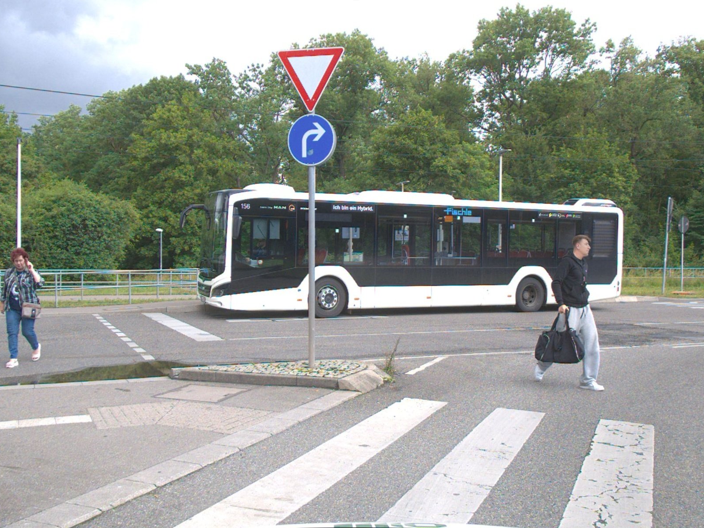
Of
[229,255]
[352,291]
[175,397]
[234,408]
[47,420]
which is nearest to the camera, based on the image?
[47,420]

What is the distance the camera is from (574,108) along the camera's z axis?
252 feet

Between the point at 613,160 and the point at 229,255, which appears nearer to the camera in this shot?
the point at 229,255

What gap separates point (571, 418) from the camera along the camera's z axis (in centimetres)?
689

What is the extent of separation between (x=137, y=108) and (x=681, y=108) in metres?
52.8

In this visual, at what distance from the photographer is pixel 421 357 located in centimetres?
1042

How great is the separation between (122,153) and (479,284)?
59273 millimetres

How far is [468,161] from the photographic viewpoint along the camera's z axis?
1771 inches

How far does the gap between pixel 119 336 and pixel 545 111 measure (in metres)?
72.3

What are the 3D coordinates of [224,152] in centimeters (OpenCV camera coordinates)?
(-1065, -884, 5905)

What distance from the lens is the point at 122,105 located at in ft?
240

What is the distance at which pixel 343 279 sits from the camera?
17156 mm

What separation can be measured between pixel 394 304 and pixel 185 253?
147 ft

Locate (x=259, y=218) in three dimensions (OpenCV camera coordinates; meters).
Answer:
(-2.12, -0.99, 16.34)

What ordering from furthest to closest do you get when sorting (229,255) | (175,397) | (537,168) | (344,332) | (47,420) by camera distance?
(537,168) → (229,255) → (344,332) → (175,397) → (47,420)

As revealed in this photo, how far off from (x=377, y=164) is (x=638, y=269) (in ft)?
66.7

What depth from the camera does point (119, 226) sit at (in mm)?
39327

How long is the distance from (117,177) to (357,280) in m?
55.7

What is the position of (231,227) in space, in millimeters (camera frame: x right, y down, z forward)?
(-2713, -774, 15993)

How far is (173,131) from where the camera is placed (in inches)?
2510

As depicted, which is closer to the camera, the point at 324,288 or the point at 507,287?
the point at 324,288

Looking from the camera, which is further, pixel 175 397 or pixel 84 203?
pixel 84 203

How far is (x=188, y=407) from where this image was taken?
7.00 m
